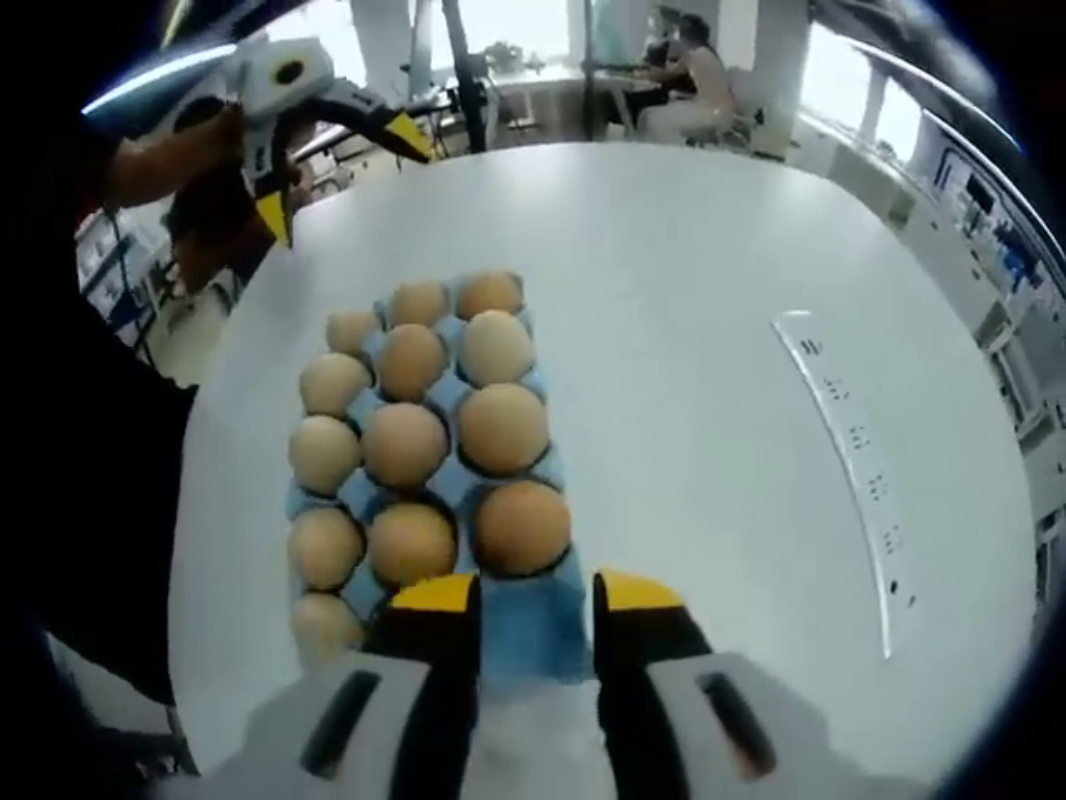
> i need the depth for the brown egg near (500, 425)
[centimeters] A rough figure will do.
approximately 14 cm
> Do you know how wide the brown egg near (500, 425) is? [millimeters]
approximately 38 mm
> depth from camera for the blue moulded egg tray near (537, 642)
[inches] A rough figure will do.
approximately 5 in
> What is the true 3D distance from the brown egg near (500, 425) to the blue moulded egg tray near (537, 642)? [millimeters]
approximately 91 mm
